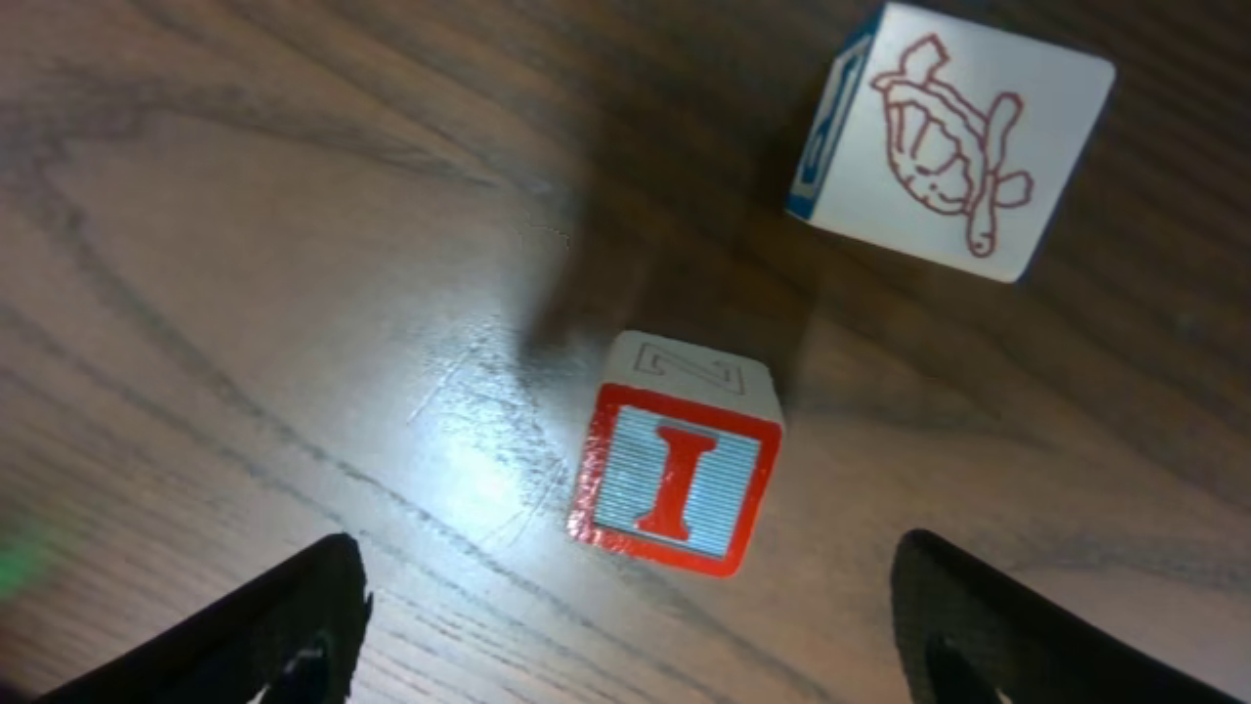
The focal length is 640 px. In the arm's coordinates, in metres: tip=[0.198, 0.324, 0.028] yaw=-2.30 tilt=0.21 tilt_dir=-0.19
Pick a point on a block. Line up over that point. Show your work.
Block: pixel (685, 437)
Where the gripper would land: (625, 543)
Offset right in the image ≈ 0.008 m
Offset up in the image ≈ 0.019 m
Image right, in the arm's axes = (cos(yaw), sin(yaw)) = (cos(-2.30), sin(-2.30)) = (-0.666, -0.746)
Image up, in the arm's axes = (-sin(yaw), cos(yaw)) = (0.746, -0.666)
Move = offset right · image right + offset up · image up = 0.008 · (-0.666, -0.746) + 0.019 · (0.746, -0.666) = (0.009, -0.019) m
Goal = tip + move = (0.198, 0.324) + (0.009, -0.019) = (0.207, 0.305) m
Distance to move = √(0.009² + (-0.019)²) = 0.021 m
Lined up before the move (within 0.02 m)? 0.021 ≥ 0.02, so no
